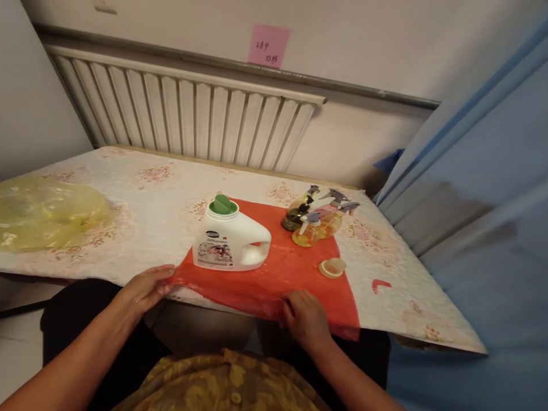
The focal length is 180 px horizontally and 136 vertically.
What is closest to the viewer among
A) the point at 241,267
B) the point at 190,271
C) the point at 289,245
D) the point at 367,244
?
the point at 190,271

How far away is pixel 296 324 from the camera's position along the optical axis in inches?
13.22

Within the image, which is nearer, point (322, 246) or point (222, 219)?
point (222, 219)

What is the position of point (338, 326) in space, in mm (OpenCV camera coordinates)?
(143, 365, 440)

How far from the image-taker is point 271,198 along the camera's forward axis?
0.855 meters

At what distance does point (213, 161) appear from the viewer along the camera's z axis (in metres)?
1.139

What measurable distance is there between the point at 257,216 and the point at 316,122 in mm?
710

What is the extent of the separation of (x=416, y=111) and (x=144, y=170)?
4.194 ft

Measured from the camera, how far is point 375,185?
1.256 metres

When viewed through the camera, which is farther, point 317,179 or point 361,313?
point 317,179

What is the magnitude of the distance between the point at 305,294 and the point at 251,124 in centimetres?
99.0

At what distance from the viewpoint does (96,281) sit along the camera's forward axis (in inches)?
14.58

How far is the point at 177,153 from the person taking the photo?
1.063m

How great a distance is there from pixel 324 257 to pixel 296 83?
36.22 inches

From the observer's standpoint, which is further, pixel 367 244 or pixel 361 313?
pixel 367 244

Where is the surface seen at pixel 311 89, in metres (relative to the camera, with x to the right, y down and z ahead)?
(0.153, -0.654, 0.811)

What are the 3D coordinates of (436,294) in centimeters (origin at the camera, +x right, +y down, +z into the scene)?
(47.6, 35.0, 62.0)

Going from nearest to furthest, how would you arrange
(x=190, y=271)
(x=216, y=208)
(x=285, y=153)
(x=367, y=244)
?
(x=216, y=208) → (x=190, y=271) → (x=367, y=244) → (x=285, y=153)

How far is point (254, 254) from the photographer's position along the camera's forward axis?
0.471 metres

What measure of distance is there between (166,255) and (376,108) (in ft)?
3.754

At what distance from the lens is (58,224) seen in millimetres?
441

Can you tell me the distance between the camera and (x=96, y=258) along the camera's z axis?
40.7 cm

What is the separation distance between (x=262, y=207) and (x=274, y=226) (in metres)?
0.136
